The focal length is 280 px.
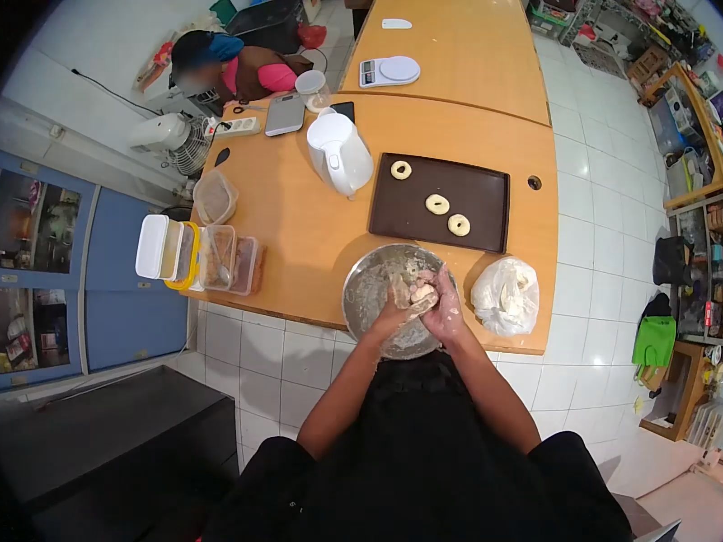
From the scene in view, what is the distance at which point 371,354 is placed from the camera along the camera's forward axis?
1.501ft

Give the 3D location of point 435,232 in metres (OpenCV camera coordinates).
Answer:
(0.193, -0.103, 0.712)

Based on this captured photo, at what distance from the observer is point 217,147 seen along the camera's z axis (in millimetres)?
825

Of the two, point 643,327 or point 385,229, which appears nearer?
point 385,229

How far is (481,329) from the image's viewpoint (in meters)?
0.66

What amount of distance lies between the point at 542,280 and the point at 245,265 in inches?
31.81

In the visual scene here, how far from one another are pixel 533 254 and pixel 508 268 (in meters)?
0.14

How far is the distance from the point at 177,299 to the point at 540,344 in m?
1.87

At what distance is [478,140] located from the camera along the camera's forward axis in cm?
70.9

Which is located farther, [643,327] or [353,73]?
[643,327]

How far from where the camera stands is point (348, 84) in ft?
2.53

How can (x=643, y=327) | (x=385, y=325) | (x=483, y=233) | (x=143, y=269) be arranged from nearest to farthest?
(x=385, y=325) < (x=143, y=269) < (x=483, y=233) < (x=643, y=327)

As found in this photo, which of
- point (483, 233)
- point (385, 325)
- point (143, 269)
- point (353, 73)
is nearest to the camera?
point (385, 325)

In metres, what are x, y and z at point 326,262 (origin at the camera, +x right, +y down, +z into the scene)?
(-0.096, -0.023, 0.769)

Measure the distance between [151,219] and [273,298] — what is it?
1.405 ft

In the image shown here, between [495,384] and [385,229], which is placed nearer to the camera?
[495,384]

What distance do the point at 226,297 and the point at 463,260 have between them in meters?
0.72

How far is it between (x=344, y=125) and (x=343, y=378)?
51.2 cm

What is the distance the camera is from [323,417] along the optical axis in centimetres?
40.7

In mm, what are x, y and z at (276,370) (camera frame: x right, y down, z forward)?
(-502, 571, 1494)

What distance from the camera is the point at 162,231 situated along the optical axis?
527 mm

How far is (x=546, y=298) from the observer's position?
0.64m

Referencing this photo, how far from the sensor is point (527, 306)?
0.65m
